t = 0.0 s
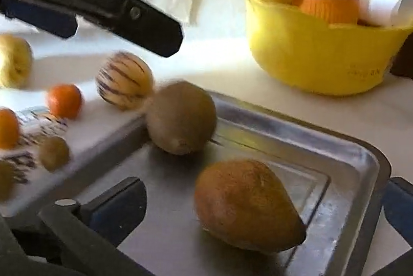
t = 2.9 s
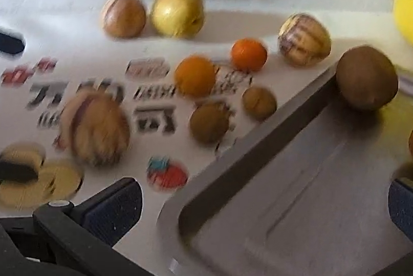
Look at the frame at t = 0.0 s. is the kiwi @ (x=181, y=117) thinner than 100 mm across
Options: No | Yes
Yes
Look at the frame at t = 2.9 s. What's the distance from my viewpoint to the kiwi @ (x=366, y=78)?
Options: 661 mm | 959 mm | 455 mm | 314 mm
314 mm
